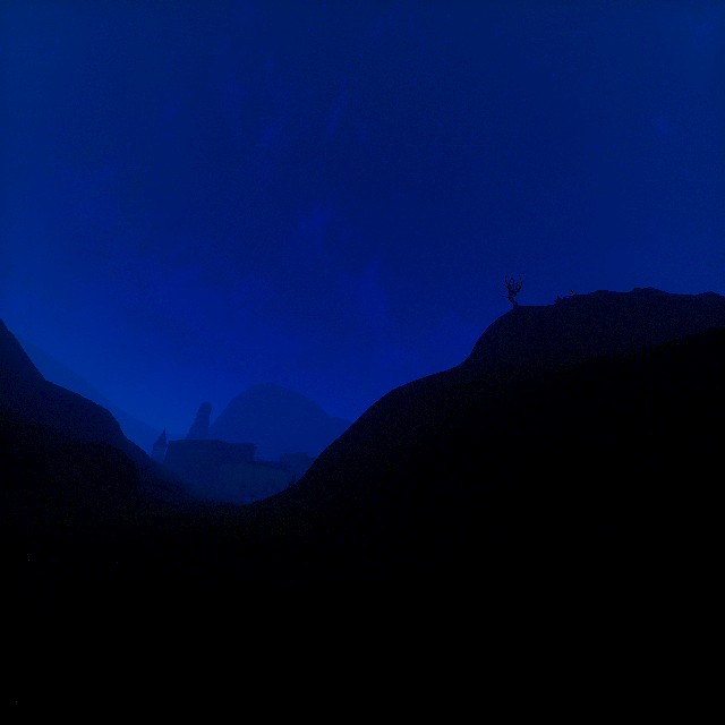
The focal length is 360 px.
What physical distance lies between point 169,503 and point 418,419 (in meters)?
18.1

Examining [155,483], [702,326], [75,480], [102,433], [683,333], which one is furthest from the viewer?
[102,433]

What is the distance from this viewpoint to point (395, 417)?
80.5 ft

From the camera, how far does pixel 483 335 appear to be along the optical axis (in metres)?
36.2

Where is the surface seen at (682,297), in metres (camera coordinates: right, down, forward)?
(27.79, -5.66, 31.48)

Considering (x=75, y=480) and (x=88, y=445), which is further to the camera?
(x=88, y=445)

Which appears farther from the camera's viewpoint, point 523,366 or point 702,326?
point 702,326

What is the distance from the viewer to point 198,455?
78.8m

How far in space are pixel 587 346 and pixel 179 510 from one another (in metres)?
29.3

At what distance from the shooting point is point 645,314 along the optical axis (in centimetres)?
2934

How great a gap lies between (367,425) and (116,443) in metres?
31.4

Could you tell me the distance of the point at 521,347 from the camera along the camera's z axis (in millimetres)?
30797

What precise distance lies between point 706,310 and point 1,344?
7175cm

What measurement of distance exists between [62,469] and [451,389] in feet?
69.1

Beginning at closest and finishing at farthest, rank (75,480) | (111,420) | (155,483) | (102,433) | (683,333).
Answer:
1. (75,480)
2. (683,333)
3. (155,483)
4. (102,433)
5. (111,420)

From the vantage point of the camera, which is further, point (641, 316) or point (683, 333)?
point (641, 316)

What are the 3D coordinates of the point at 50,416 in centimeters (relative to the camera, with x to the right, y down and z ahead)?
(-2981, 514, 3462)

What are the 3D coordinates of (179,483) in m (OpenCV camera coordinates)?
(-25.90, 17.08, 51.31)

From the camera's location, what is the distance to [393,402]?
27422 mm

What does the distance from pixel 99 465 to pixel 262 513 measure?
1073 centimetres

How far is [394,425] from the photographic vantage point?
76.8 feet

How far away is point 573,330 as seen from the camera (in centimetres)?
2969

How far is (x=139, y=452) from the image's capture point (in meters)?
52.9
